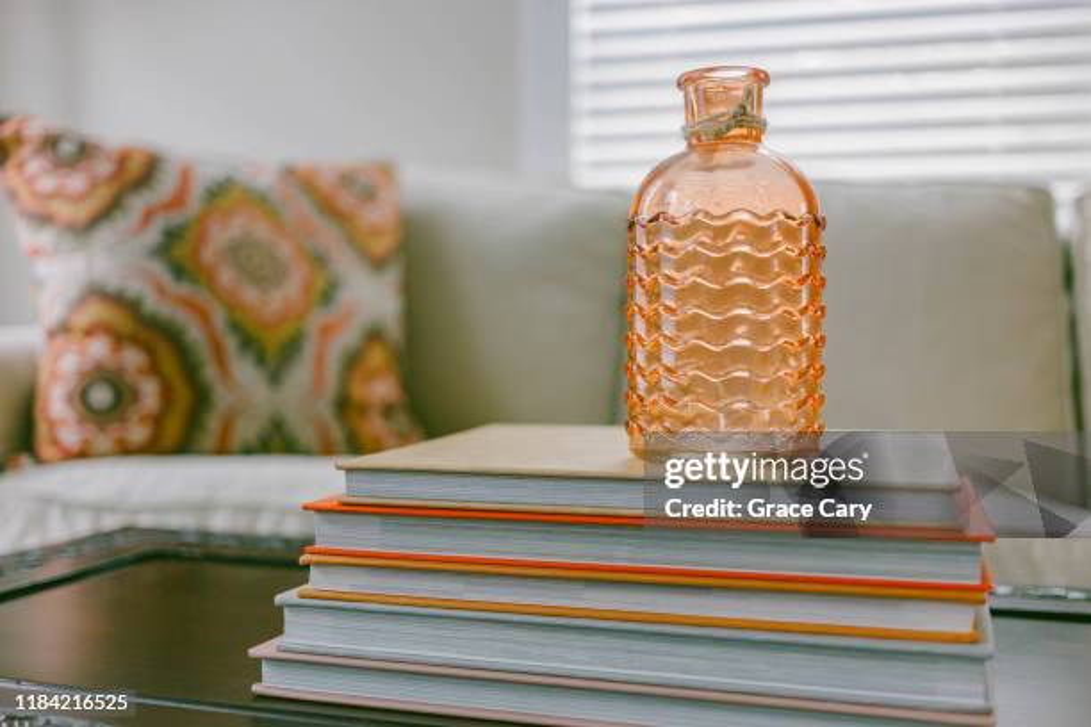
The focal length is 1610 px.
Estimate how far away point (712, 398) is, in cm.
66.8
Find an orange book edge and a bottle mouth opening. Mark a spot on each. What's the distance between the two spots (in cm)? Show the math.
Orange book edge: at (671, 572), depth ≈ 55.9 cm
Bottle mouth opening: at (724, 75), depth ≈ 64.9 cm
Offset across the image ≈ 19.1 cm
Depth offset = 64.9 - 55.9 = 9.0 cm
Total distance = sqrt(offset across the image^2 + depth offset^2) = sqrt(19.1^2 + 9.0^2) = 21.1 cm
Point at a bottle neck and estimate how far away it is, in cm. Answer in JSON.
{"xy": [722, 113], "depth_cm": 65.9}
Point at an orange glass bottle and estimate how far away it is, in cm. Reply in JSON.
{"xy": [726, 284], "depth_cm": 66.8}
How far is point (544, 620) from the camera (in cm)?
57.2
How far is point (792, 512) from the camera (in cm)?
55.0
